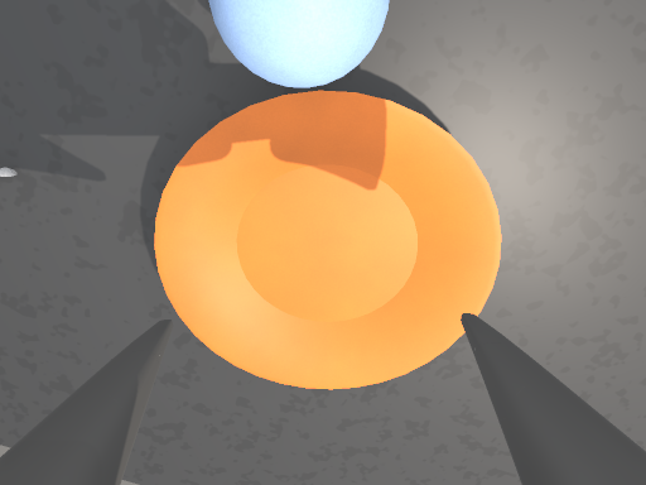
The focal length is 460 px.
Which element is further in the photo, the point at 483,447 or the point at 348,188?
the point at 483,447

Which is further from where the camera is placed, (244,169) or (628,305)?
(628,305)

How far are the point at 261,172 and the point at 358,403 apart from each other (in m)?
0.157

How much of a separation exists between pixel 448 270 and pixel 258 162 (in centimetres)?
10.1

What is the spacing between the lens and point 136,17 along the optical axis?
17.5cm

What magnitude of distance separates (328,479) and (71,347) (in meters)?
0.185

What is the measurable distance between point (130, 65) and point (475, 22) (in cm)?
13.5

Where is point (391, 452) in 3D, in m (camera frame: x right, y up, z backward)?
(0.045, -0.136, -0.297)

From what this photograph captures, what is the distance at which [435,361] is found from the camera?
258 mm

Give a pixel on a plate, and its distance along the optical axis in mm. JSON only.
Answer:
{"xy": [327, 239], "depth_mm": 216}

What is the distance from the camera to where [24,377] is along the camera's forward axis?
0.885 feet

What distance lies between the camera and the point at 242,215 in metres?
0.211

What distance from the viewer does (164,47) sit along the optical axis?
18.0cm

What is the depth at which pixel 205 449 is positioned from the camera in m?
0.299

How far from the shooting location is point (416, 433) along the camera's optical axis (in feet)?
0.945

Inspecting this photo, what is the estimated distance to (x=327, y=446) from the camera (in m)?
0.295

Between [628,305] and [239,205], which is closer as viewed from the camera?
[239,205]

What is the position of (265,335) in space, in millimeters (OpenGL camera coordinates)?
(-30, -48, -237)
